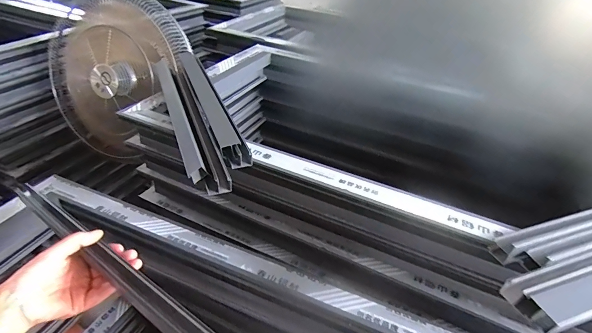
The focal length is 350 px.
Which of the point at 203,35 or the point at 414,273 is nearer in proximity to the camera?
the point at 414,273

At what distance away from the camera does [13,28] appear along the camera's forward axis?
1.699 metres

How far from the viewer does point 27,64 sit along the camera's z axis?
3.844ft

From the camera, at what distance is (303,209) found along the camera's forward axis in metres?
0.620

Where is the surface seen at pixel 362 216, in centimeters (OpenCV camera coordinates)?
(10.7, 8.1, 56.9)

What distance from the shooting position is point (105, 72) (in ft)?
3.374

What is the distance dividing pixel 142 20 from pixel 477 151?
4.348 feet

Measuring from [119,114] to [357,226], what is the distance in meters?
0.479

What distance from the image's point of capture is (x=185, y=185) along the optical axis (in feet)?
2.411

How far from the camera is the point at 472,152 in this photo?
1126 millimetres

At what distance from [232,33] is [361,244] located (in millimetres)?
872

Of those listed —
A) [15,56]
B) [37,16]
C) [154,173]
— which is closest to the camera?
[154,173]

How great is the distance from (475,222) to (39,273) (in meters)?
0.559

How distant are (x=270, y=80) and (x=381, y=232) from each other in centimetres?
63.7

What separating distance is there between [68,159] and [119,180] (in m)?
0.313

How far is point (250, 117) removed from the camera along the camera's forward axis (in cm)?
107.9

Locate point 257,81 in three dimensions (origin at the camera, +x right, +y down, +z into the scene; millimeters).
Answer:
(-111, -244, 998)

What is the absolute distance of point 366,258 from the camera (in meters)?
0.611

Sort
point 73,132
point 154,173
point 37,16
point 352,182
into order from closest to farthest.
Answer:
point 352,182 → point 154,173 → point 73,132 → point 37,16

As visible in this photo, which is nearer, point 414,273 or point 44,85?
point 414,273

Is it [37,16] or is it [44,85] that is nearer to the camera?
[44,85]

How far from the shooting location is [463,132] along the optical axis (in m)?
1.143

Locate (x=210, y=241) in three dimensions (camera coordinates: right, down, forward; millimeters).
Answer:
(-153, 134, 610)
